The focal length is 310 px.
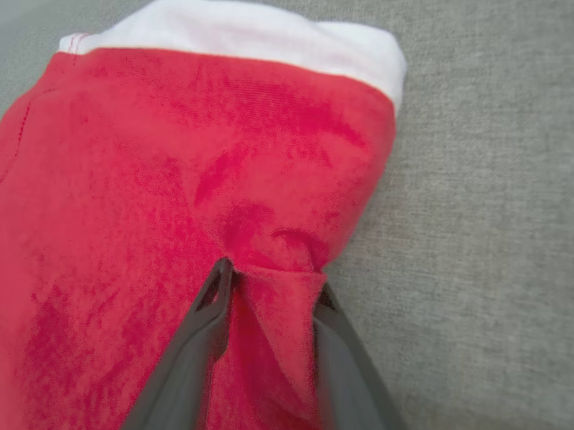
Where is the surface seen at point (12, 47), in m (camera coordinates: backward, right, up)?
(-0.260, -0.258, 0.158)

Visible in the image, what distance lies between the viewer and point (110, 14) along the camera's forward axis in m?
0.21

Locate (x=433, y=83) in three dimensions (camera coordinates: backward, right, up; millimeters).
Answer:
(-111, 51, 45)

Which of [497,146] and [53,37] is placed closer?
[497,146]

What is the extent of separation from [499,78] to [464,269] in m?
0.06

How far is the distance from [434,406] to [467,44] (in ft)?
0.38

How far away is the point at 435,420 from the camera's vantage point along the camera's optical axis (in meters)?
0.09

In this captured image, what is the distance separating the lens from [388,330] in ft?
0.31

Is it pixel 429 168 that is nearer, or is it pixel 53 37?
pixel 429 168

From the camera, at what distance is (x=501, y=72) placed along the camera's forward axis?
105mm

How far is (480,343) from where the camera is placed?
0.09 m

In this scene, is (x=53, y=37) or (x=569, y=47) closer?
(x=569, y=47)

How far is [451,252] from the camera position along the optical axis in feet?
0.31

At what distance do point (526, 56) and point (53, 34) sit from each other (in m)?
0.32

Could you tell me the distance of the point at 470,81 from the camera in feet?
0.35

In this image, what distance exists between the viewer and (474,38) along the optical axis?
11.2cm

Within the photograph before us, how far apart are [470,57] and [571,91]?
0.03m

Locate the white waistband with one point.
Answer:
(246, 24)
